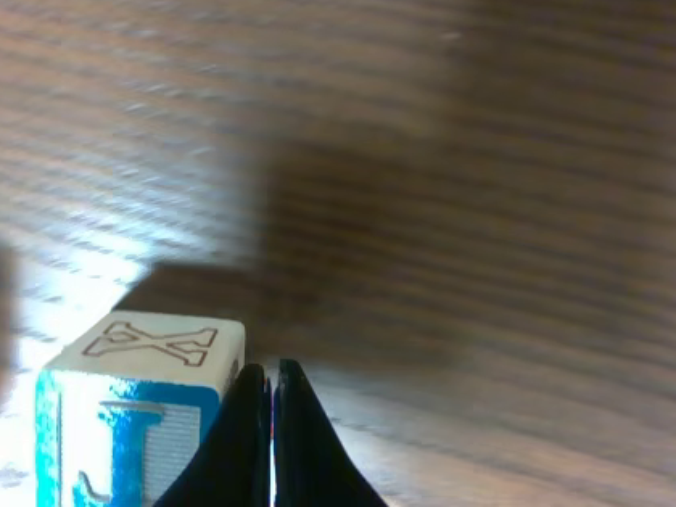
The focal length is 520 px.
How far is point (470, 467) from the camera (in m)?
0.11
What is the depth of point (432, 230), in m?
0.10
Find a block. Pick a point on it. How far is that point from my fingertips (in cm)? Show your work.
Where the fingertips would meet: at (261, 406), depth ≈ 9.5 cm
Block: at (132, 385), depth ≈ 8.1 cm
Forward = object depth − fingertip depth = 8.1 − 9.5 = -1.4 cm
Right of the fingertips ≈ -2.0 cm
Down from the fingertips ≈ -0.8 cm
Total distance = √(forward² + right² + down²) = √((-1.4)² + (-2.0)² + (-0.8)²) = 2.6 cm
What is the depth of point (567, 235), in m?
0.10
